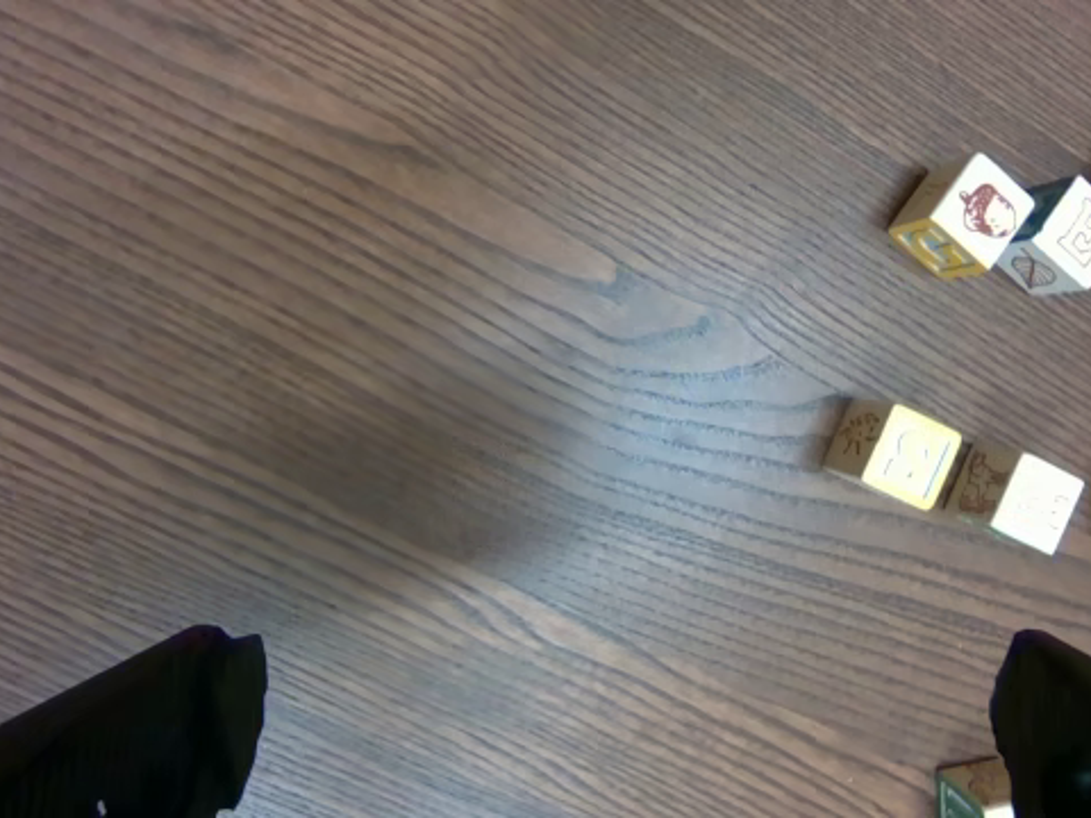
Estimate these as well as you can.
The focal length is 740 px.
Can the hand, opened 2 centimeters, get around the yellow cube at <894, 451>? Return a boolean.
Answer: false
